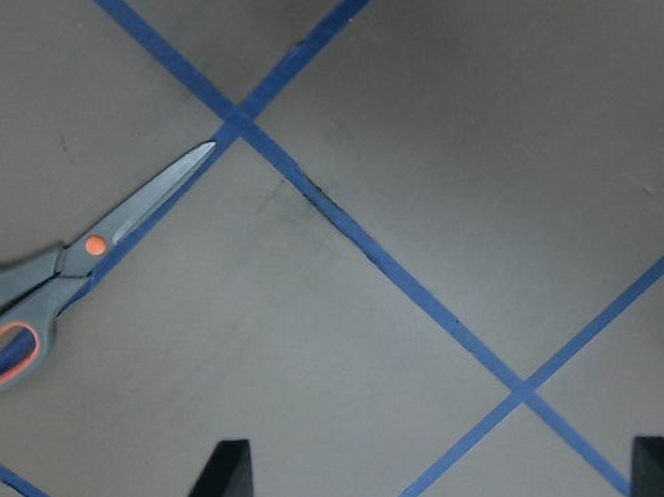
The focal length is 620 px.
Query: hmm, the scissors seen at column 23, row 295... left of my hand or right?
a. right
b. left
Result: b.
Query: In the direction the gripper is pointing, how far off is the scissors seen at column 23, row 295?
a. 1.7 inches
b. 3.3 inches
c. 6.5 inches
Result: c.
